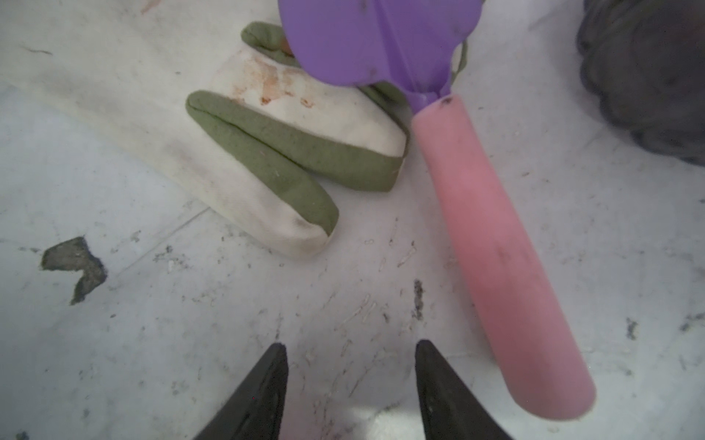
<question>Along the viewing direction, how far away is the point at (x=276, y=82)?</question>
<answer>10.3 cm</answer>
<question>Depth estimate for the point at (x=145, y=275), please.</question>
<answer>11.1 cm</answer>
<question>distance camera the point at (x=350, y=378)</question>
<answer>10.3 cm</answer>
